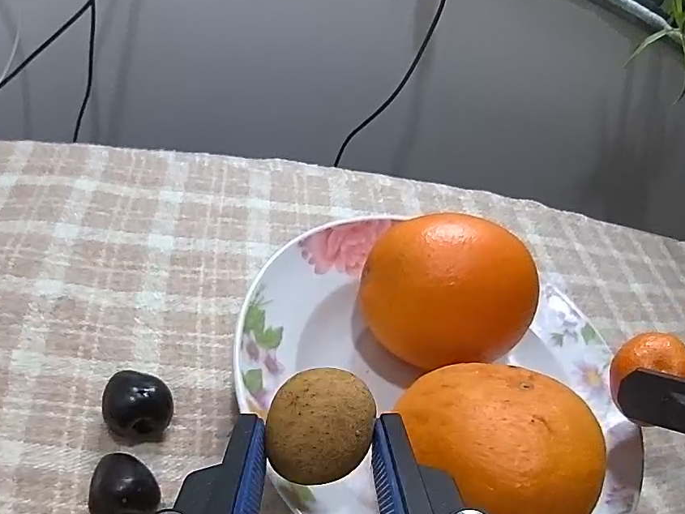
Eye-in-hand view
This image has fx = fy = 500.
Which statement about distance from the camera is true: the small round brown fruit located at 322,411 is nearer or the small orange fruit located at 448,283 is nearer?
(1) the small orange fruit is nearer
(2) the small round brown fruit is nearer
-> (2)
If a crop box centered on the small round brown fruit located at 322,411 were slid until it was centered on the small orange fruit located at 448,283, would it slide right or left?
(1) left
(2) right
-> (2)
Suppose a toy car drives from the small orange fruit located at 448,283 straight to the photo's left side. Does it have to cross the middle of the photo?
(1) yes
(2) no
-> (1)
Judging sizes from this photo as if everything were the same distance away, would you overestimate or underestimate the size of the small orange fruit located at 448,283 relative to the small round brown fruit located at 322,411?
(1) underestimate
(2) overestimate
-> (1)
